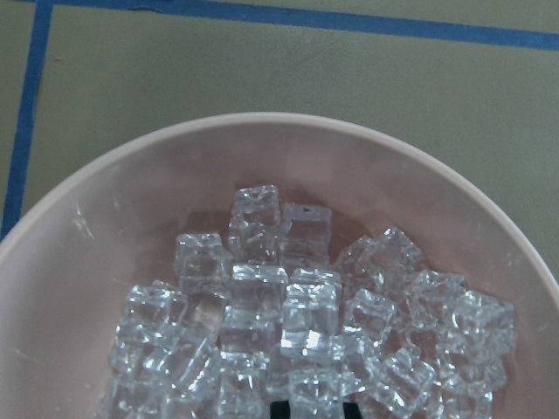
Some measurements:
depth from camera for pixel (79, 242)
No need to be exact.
approx. 15 cm
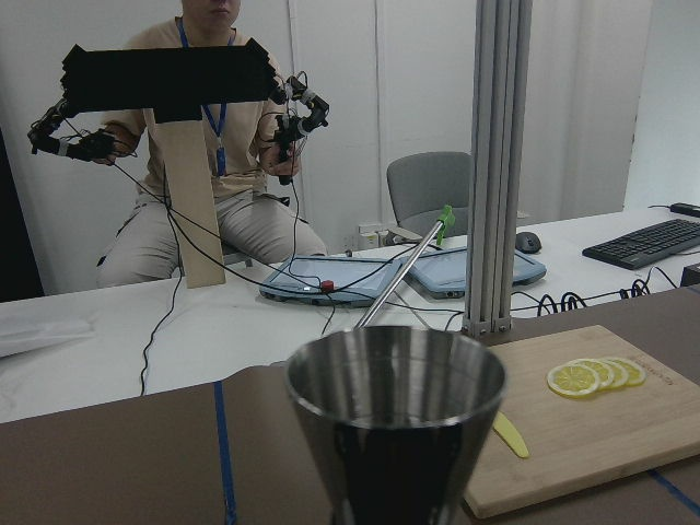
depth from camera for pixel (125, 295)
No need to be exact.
approx. 122 cm
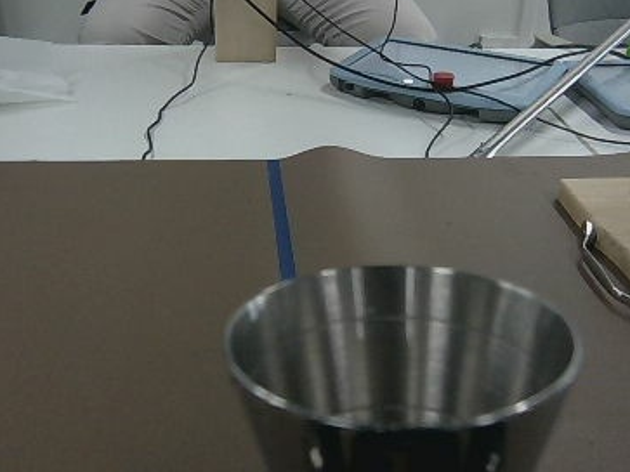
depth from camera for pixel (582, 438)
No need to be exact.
approx. 39 cm
